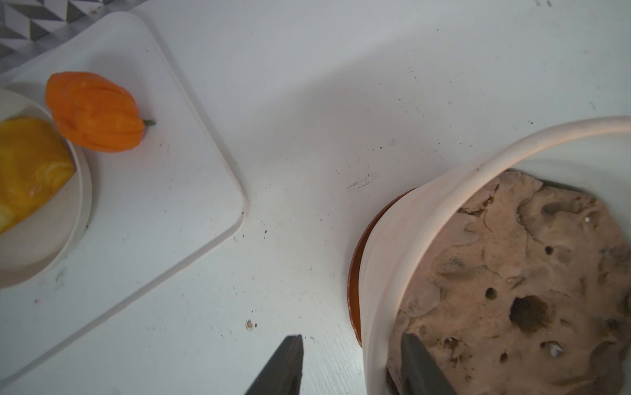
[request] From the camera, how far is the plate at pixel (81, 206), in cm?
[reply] Approximately 25.3 centimeters.
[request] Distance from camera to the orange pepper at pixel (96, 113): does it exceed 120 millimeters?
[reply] yes
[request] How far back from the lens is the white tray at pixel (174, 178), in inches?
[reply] It's roughly 10.5 inches from the lens.
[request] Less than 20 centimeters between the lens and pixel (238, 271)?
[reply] no
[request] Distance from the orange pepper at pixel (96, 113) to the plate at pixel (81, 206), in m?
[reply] Estimated: 0.102 meters.
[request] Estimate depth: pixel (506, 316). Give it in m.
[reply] 0.118 meters, roughly.
